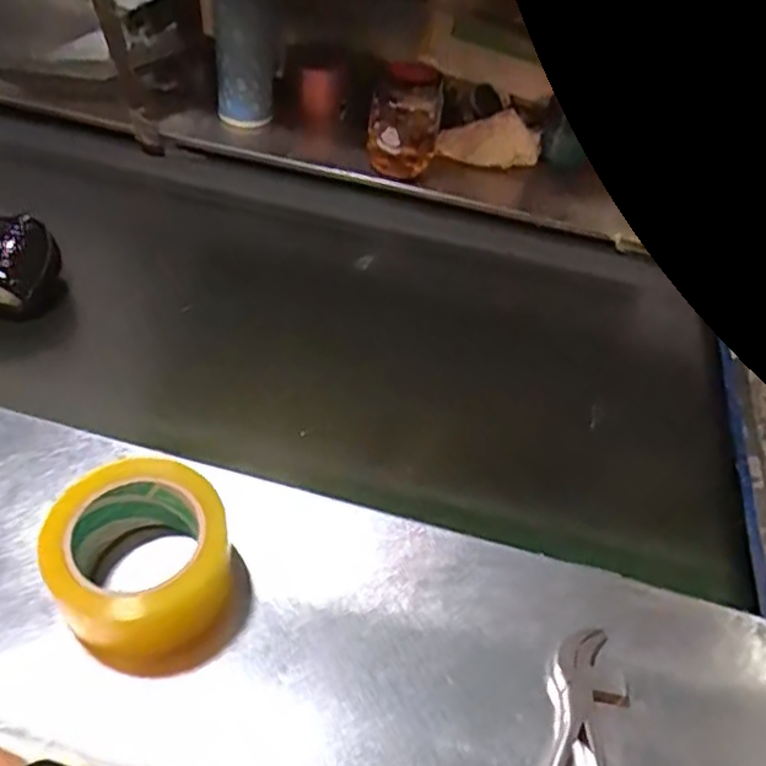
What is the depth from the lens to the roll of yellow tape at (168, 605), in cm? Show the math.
Edges: (135, 456), (134, 673)
Real size parallel to the image plane ≈ 13.8 cm
Size in pixels = sqrt((135 - 134)^2 + (673 - 456)^2) = 217 px
Focal length ≈ 730 px
Distance from the camera = focal length * real size / size in pixels = 730 * 13.8 / 217 = 46.4 cm
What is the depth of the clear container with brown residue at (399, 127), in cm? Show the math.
Edges: (412, 62), (396, 179)
Real size parallel to the image plane ≈ 14.3 cm
Size in pixels = sqrt((412 - 396)^2 + (179 - 62)^2) = 118 px
Distance from the camera = focal length * real size / size in pixels = 730 * 14.3 / 118 = 88.5 cm
